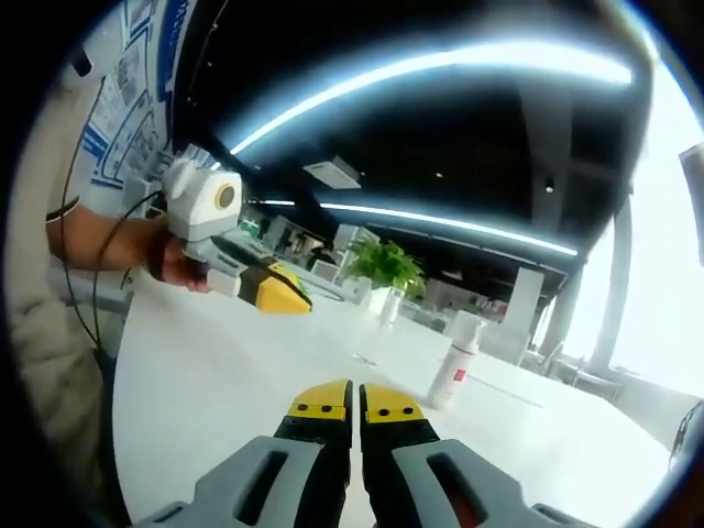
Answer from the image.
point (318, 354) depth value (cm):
30.4
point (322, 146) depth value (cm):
333.3
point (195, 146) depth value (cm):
358.4
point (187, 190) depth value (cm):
16.0
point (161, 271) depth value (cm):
18.7
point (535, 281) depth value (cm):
382.0
